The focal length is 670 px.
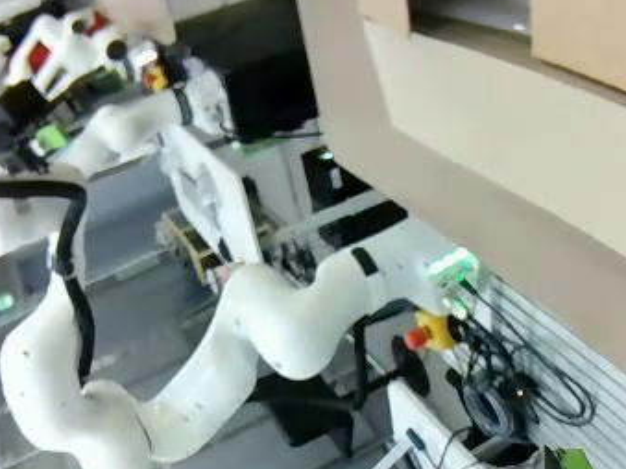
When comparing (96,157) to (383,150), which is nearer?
(383,150)

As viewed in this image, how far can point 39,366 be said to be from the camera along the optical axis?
0.83m

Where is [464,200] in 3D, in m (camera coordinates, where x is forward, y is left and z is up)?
(0.806, -0.183, 0.044)

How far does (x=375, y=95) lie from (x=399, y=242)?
0.27 m

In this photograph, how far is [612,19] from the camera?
1.169 ft

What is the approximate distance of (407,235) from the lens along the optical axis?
1.08 metres

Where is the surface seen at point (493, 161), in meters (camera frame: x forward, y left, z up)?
(0.546, -0.149, 0.063)

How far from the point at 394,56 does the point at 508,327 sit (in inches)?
24.00

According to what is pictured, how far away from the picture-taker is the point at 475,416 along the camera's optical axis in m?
1.20

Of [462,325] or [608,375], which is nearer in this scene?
[608,375]

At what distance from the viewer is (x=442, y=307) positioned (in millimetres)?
1123

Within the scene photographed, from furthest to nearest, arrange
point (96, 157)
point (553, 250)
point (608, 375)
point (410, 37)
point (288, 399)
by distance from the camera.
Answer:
point (288, 399) → point (96, 157) → point (608, 375) → point (553, 250) → point (410, 37)

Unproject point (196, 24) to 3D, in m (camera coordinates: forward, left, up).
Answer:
(2.679, 0.478, 0.872)

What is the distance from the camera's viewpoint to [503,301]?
106.8 cm

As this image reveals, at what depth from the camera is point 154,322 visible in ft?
17.75

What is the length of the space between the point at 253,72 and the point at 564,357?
138.4 cm

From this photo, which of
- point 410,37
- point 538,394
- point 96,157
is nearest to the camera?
point 410,37

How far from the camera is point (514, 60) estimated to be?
0.47 m

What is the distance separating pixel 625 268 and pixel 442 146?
0.21m

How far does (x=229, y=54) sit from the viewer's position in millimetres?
2143

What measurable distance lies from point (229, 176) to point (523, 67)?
1.73 metres

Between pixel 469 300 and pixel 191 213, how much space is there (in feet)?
6.51
